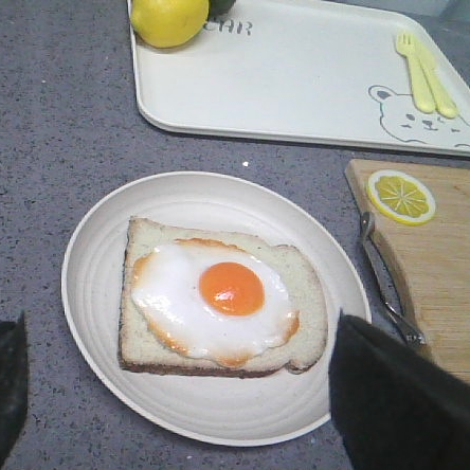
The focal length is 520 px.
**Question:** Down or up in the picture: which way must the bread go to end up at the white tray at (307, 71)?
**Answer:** Up.

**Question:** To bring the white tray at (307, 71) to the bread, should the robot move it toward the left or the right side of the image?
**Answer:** Left.

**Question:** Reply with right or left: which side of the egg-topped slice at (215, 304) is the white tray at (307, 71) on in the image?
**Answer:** Right.

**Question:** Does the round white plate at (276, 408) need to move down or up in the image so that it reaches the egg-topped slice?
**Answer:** Up.

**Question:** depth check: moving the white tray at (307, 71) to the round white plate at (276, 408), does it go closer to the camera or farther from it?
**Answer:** Closer.

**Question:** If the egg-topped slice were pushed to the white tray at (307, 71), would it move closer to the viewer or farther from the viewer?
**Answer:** Farther.

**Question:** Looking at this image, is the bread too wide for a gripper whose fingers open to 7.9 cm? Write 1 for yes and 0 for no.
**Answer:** 1

